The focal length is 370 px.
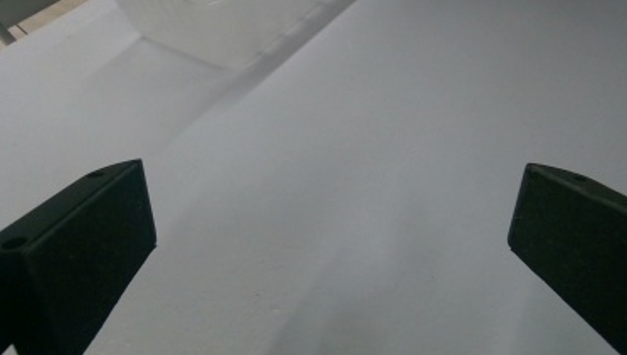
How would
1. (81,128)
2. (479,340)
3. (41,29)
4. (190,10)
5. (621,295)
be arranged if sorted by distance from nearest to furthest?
(621,295)
(479,340)
(190,10)
(81,128)
(41,29)

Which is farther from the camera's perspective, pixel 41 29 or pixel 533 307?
pixel 41 29

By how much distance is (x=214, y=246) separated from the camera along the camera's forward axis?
0.17 meters

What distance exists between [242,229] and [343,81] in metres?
0.12

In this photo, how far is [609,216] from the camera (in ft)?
0.22

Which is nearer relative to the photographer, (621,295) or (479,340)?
(621,295)

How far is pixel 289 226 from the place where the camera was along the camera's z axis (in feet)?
0.57

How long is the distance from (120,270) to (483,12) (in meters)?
0.27

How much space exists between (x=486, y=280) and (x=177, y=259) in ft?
0.44

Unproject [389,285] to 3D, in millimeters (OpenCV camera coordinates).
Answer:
(31, 44, 149)

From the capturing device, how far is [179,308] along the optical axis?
15.5cm

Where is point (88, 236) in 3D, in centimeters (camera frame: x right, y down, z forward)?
(-4.3, 1.1, 6.8)

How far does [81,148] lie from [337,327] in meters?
0.20

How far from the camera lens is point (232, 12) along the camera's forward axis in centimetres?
22.9

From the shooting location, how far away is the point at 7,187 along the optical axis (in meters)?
0.22

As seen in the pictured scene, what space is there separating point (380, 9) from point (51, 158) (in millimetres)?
253

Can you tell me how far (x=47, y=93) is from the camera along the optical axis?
0.28m

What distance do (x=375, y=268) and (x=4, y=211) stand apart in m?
0.21

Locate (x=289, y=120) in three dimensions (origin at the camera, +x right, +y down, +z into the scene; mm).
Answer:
(-14, -34, 218)

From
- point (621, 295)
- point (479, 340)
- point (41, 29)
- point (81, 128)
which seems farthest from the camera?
point (41, 29)

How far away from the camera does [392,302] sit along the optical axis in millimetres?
144

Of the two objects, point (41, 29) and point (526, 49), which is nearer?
point (526, 49)

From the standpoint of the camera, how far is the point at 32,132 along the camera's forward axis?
0.826 ft
